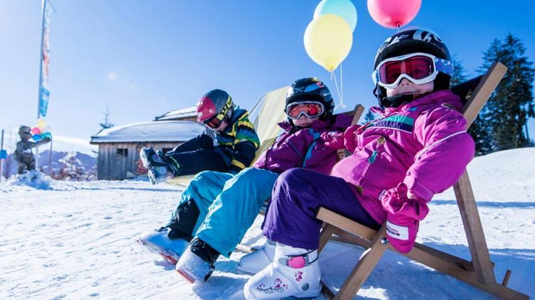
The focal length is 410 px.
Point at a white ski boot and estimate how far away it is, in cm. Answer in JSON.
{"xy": [286, 277], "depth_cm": 113.1}
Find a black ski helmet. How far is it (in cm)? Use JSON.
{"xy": [414, 47], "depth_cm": 127.1}
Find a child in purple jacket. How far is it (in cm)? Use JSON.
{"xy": [373, 167], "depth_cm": 113.8}
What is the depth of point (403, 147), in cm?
114.3
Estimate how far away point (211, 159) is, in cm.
174.4
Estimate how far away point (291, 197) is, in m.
1.131
